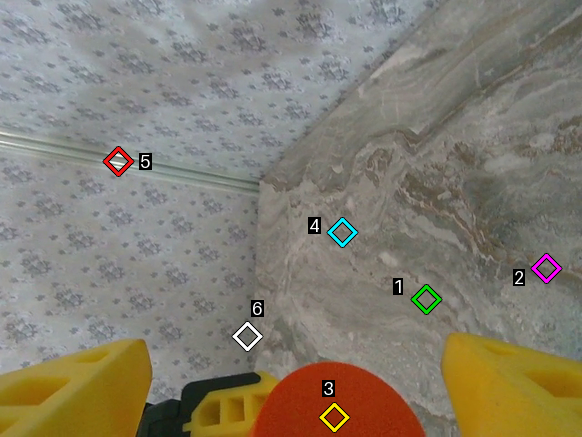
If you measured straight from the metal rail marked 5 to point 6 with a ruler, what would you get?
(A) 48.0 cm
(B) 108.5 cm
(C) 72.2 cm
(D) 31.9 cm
A
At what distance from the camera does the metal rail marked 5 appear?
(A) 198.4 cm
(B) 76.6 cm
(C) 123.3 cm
B
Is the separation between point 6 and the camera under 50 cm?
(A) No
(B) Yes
A
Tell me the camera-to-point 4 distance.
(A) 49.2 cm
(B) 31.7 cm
A
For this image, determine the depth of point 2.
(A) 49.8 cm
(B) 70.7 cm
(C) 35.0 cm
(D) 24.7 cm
D
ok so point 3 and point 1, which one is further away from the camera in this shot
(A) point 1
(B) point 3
A
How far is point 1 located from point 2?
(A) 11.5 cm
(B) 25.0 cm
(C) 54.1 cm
A
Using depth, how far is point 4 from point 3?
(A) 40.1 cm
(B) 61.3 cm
A
